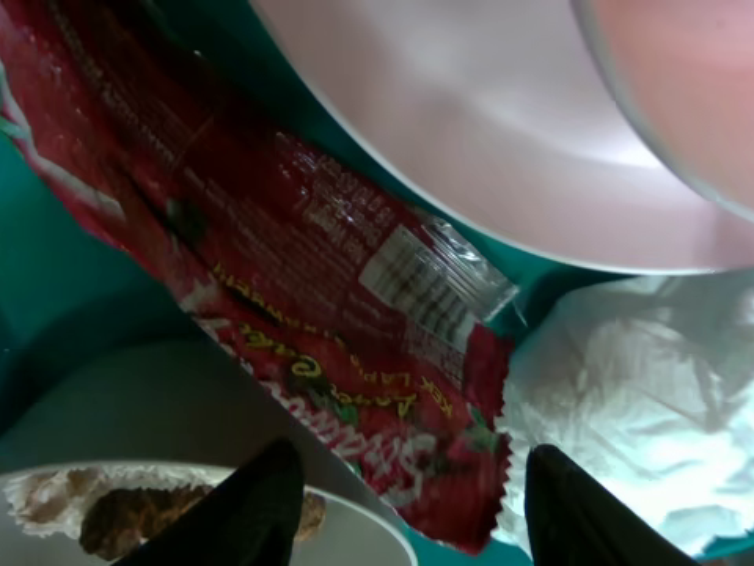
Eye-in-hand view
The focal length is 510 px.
Query: What planar move lines the claw up with the white tissue at pixel column 654, row 367, no forward motion (metres)?
Result: right 0.05 / up 0.01
